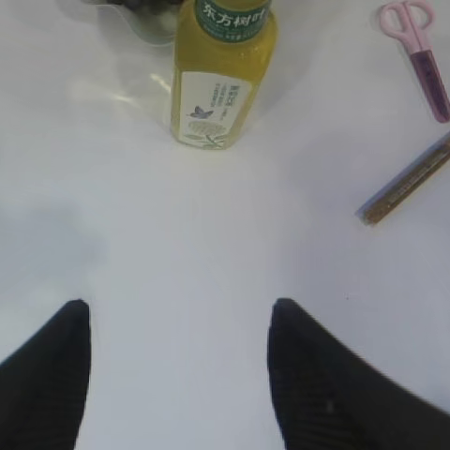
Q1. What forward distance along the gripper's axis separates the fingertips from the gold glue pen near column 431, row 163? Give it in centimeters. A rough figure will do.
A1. 28 cm

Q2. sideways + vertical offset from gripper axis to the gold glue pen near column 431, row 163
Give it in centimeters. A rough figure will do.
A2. Right 22 cm, then down 3 cm

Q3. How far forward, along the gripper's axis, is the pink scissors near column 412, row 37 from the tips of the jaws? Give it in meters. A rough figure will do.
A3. 0.36 m

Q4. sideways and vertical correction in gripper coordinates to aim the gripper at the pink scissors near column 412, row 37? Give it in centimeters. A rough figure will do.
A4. Right 22 cm, then up 7 cm

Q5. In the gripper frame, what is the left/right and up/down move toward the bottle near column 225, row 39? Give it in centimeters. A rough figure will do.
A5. Right 3 cm, then up 7 cm

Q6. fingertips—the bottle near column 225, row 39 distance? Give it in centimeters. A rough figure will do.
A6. 18 cm

